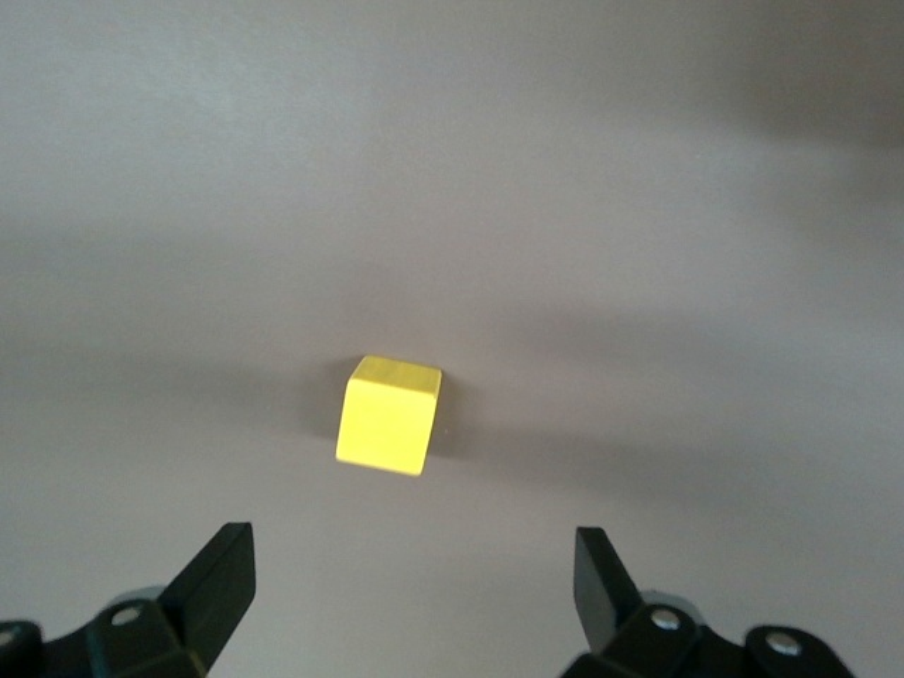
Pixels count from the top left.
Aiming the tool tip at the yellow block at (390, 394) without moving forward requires 2.3cm left and 1.5cm up.
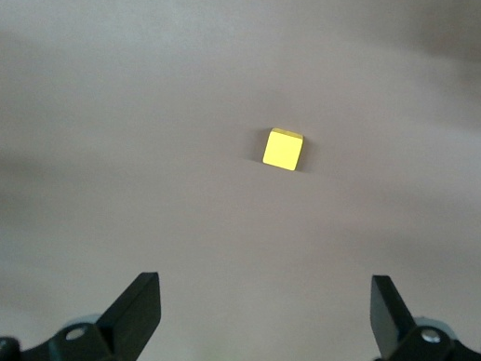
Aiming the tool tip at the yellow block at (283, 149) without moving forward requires 0.1cm right and 2.2cm up.
